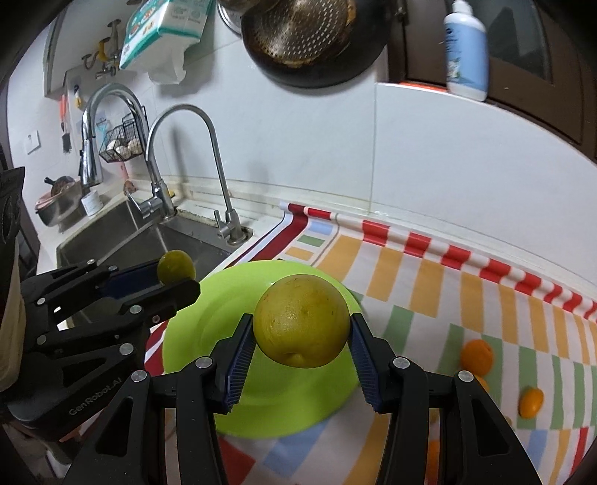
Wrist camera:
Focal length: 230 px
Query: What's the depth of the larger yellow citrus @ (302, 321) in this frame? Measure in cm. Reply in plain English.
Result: Looking through the camera, the larger yellow citrus @ (302, 321) is about 9.5 cm away.
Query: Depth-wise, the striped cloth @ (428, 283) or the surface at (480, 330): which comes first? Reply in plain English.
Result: Weighing the striped cloth @ (428, 283) against the surface at (480, 330) for camera distance, the nearer is the surface at (480, 330).
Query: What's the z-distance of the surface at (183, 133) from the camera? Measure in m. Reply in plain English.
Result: In camera coordinates, the surface at (183, 133) has a depth of 0.463 m.
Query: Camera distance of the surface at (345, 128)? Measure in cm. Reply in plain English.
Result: Relative to the camera, the surface at (345, 128) sits at a depth of 29.3 cm.
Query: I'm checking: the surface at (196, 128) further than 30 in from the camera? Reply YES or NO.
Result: NO.
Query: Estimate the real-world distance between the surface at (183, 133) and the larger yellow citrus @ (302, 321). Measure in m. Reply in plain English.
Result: The distance separating the surface at (183, 133) and the larger yellow citrus @ (302, 321) is roughly 0.582 m.
